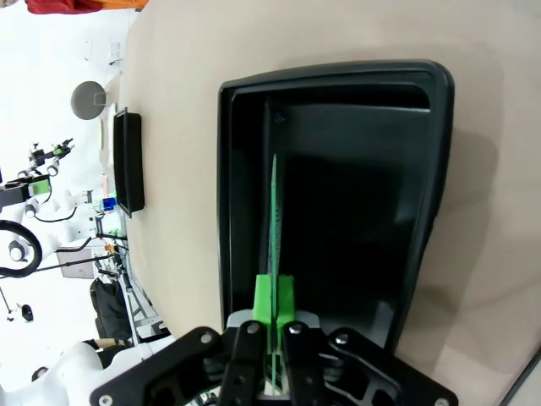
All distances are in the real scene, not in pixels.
1. Distance, the spot at pixel (223, 354) to the spot at pixel (64, 159)? Round it. Reply in plain English.
It comes to 316cm.
2. What's the as-the-crow-flies distance from the spot at pixel (145, 214) to the spot at pixel (15, 122)? Round it. Reply in plain English.
282cm or so.
3. How far away from the viewer does the spot at pixel (64, 159) sit? Round it. Reply in plain English.
That's 247cm.
4. For this image, determine the depth of the spot at pixel (40, 295). Round it. Reply in plain English.
The camera is 226cm from the spot at pixel (40, 295).
